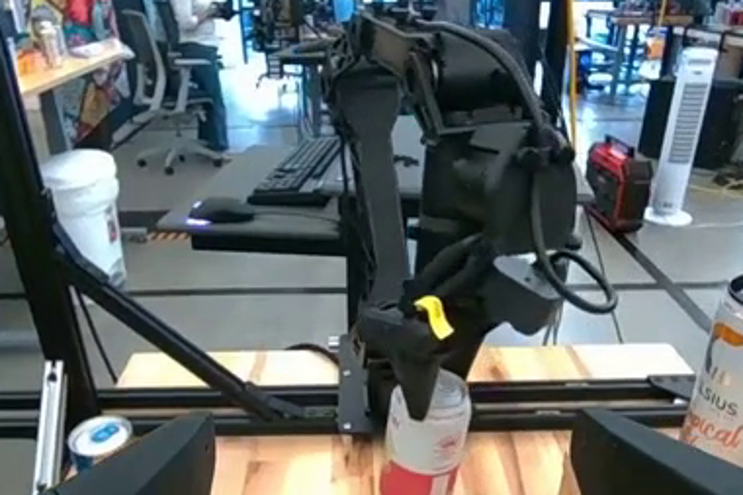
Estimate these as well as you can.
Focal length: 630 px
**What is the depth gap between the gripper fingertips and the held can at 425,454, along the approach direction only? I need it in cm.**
35cm in the pointing direction.

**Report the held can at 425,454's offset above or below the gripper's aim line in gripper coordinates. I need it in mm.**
Go 228mm down.

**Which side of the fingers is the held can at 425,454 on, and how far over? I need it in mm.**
It comes to 58mm to the right.

